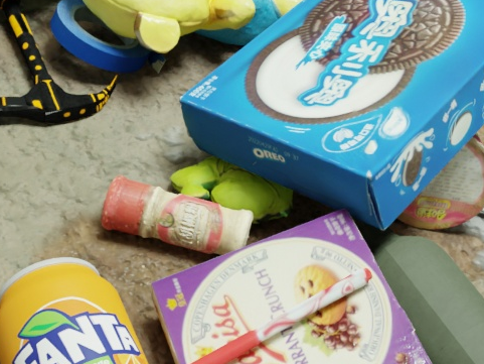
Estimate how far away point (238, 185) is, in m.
0.718
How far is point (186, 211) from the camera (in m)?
0.667
